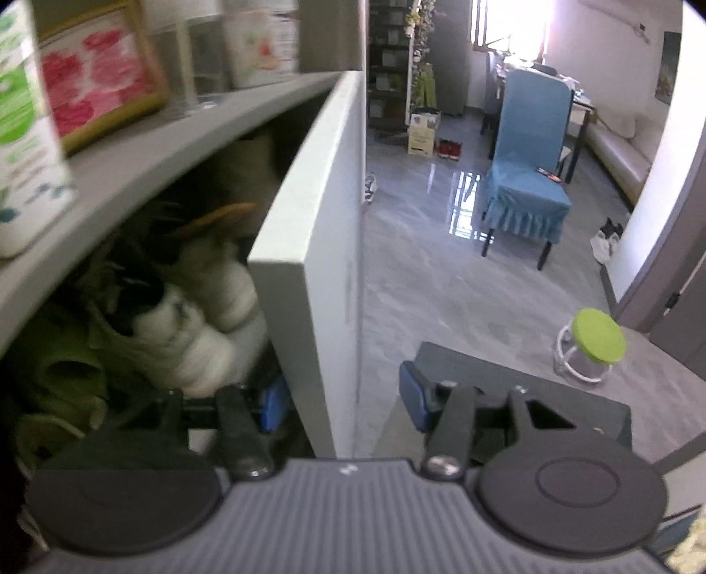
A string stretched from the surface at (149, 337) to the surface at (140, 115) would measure 229 millimeters.
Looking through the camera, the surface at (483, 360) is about 1130 millimeters away.
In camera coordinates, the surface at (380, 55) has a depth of 2430 millimeters.
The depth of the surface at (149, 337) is 244 millimeters.
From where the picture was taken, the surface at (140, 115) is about 254 millimeters away.
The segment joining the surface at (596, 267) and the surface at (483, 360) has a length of 1031 millimeters.
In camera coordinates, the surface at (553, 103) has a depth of 1195 millimeters.
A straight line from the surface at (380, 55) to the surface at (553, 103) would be 1898 millimeters long.
